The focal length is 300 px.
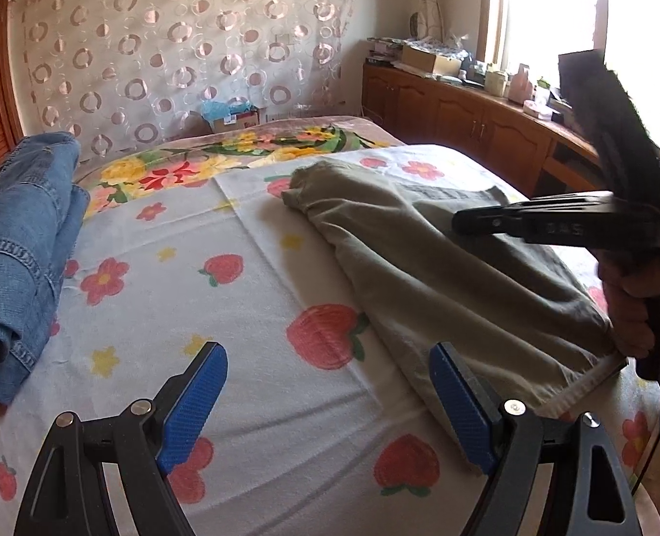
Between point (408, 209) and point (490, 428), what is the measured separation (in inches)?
7.29

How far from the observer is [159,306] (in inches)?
7.66

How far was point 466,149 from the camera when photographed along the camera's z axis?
1384 mm

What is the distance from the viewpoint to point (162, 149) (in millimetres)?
1054

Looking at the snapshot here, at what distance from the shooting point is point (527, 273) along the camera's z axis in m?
0.202

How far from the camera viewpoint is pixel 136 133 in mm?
1464

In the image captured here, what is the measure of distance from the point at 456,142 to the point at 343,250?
5.046 ft

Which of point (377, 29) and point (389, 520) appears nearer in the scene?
point (389, 520)

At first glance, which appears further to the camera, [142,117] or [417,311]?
[142,117]

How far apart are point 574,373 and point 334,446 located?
174mm

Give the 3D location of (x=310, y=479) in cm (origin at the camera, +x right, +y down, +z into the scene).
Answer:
(-1.0, 10.5, 12.1)

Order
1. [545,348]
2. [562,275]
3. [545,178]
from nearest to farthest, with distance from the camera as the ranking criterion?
1. [545,348]
2. [562,275]
3. [545,178]

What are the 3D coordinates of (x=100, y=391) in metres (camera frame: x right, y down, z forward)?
(-0.149, 0.080, 0.139)

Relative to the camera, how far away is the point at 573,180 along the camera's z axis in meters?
0.918

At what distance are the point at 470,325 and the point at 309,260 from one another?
5.12 inches

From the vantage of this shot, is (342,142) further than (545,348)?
Yes

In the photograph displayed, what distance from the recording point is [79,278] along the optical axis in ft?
0.692

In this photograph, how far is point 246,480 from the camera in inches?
4.63

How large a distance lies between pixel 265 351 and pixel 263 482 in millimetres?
80

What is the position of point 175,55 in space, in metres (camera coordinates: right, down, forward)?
(-0.928, -1.289, 1.281)

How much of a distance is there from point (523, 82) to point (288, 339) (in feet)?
5.718

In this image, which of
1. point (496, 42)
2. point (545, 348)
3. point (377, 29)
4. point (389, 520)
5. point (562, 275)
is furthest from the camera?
point (377, 29)

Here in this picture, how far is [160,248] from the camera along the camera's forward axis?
0.794 feet
